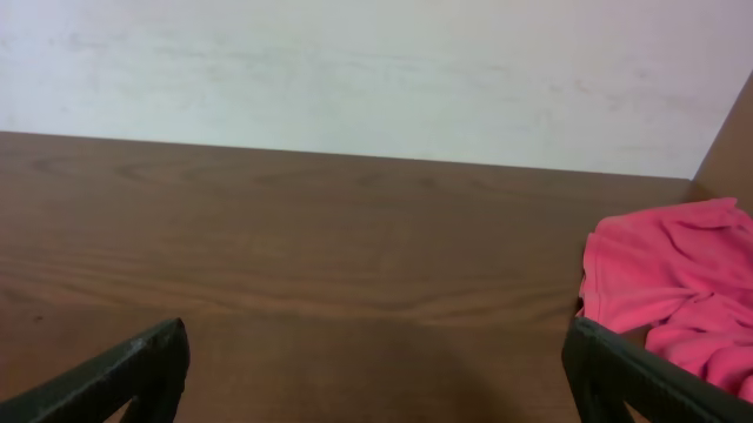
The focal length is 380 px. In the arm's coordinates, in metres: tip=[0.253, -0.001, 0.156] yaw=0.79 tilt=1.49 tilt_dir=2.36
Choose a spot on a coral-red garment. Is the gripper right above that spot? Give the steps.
Coral-red garment: at (667, 257)
Spot straight below the gripper: below the image
Offset right in the image ≈ 0.322 m
Offset up in the image ≈ 0.268 m
Image right, in the arm's axes = (cos(yaw), sin(yaw)) = (cos(0.79), sin(0.79)) = (0.704, 0.710)
Image up, in the arm's axes = (-sin(yaw), cos(yaw)) = (-0.710, 0.704)
Move = offset right × image right + offset up × image up = 0.322 × (0.704, 0.710) + 0.268 × (-0.710, 0.704) = (0.036, 0.417) m
Target = tip + move = (0.253, -0.001) + (0.036, 0.417) = (0.289, 0.416) m
Length of the move = √(0.036² + 0.417²) = 0.419 m
Lined up (within 0.02 m)? 0.419 ≥ 0.02, so no
